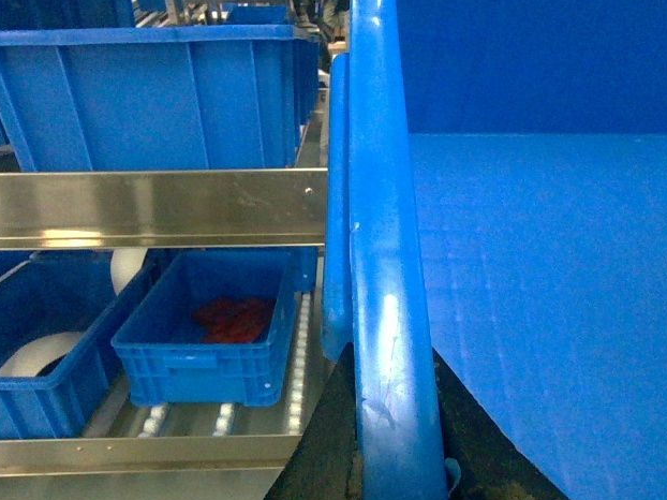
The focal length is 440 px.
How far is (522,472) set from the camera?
64mm

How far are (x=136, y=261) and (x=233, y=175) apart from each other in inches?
30.08

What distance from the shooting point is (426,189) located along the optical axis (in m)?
0.295

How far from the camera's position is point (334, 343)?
0.096 meters

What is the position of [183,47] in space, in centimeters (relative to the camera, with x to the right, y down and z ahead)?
(-15.1, -20.5, 44.5)

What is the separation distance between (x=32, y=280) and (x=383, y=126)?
1308 mm

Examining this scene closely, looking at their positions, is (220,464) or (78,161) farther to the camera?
(220,464)

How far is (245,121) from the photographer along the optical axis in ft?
1.642

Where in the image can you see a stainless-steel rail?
(154, 205)

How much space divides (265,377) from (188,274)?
16.81 inches

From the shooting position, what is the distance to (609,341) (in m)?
0.241

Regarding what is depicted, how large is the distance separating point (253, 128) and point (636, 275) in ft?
1.327

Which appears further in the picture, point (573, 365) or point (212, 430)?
point (212, 430)

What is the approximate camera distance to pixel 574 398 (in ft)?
0.740

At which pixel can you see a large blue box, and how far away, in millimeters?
(154,98), 468 millimeters

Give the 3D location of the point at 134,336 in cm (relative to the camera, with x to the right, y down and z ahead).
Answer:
(-41.6, 18.1, 91.4)

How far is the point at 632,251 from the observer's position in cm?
26.8

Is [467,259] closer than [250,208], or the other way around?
[467,259]

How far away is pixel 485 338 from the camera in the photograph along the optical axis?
0.798 ft
